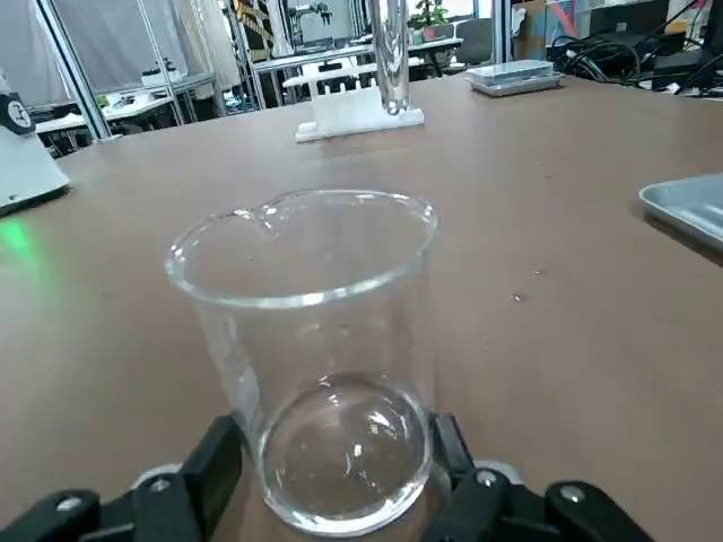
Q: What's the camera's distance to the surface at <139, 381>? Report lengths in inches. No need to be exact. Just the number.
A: 9
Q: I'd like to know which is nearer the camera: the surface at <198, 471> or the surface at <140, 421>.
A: surface at <198, 471>
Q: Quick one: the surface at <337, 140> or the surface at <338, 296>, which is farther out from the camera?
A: surface at <337, 140>
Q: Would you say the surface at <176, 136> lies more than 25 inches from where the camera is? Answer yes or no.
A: Yes
